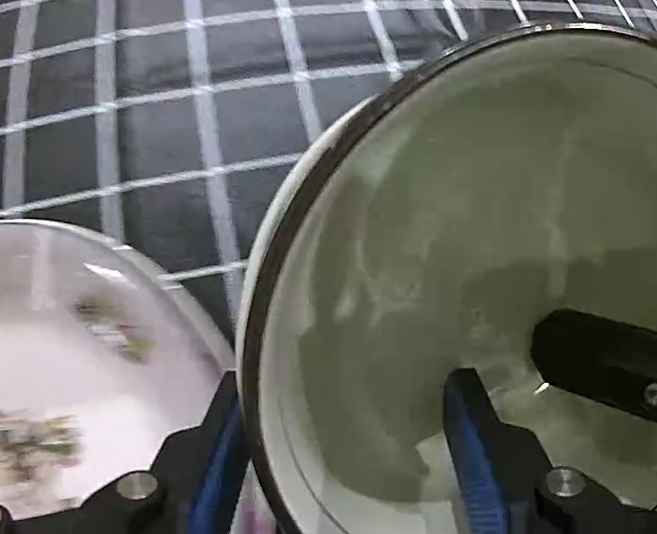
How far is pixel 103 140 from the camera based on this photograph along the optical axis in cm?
23.9

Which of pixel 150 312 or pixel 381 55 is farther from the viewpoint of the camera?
pixel 381 55

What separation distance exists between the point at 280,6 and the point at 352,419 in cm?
24.9

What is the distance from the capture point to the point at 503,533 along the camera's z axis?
0.228 ft

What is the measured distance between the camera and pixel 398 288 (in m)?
0.11

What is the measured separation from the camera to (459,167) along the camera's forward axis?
102 millimetres

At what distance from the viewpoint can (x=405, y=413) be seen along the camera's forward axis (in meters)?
0.11

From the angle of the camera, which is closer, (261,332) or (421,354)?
(261,332)

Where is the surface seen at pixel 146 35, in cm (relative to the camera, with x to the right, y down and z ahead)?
(-10.0, -12.5, 26.0)

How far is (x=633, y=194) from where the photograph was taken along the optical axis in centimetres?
10.5

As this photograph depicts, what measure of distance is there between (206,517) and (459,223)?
0.07 metres

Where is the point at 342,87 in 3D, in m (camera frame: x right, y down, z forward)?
(0.007, -0.092, 0.266)

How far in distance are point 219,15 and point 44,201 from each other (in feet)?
0.45

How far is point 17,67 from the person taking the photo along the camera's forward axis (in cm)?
24.5

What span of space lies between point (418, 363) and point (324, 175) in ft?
0.19

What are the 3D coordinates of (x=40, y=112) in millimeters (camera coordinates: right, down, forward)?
(-149, -78, 239)

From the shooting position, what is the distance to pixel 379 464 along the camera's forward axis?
0.11 meters

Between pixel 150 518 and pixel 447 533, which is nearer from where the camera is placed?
pixel 150 518

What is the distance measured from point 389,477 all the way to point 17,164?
8.95 inches

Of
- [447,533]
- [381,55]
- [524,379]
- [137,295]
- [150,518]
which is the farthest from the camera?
[381,55]

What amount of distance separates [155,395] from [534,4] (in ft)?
1.06

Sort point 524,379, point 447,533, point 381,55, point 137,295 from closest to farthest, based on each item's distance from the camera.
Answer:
point 447,533, point 524,379, point 137,295, point 381,55

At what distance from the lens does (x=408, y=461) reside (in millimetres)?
110
